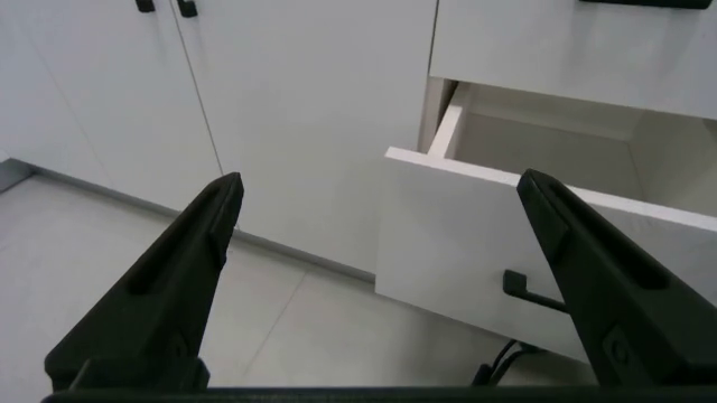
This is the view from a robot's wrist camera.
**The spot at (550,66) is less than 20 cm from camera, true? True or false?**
false

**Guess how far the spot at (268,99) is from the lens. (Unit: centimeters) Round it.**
Maybe 58 cm.

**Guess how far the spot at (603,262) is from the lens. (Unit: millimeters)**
Close to 89 mm.

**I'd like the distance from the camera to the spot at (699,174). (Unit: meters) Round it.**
0.44 m, roughly.

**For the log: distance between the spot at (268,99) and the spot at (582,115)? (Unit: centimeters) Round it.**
Somewhere around 53 cm.

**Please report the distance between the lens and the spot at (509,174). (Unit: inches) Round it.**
Its depth is about 12 in.

